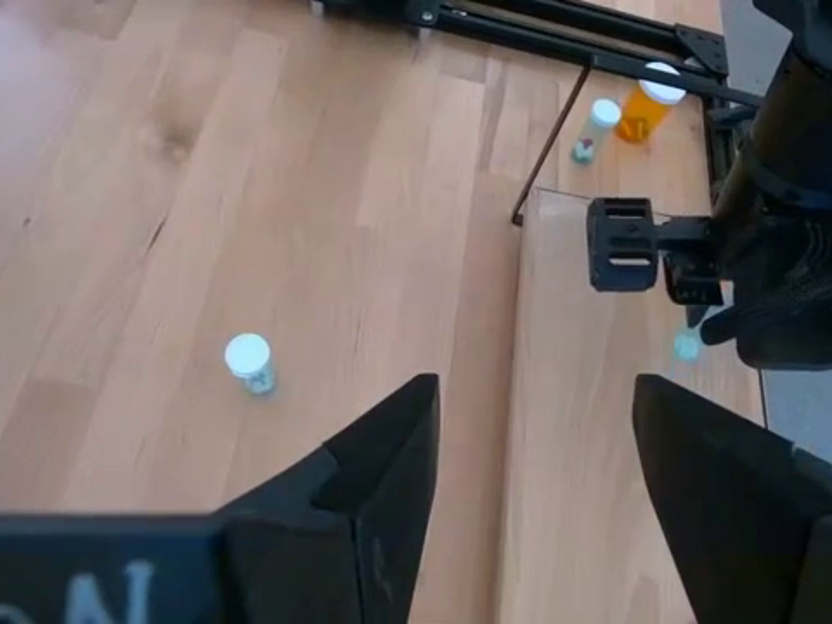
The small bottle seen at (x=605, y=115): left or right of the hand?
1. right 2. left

1.

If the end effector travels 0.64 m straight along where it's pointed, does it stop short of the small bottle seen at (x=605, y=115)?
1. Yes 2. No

2.

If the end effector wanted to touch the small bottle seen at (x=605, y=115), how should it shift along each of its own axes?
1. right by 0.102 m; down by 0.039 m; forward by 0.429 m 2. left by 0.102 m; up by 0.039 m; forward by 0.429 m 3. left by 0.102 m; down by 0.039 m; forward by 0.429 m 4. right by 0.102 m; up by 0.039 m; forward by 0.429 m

4.

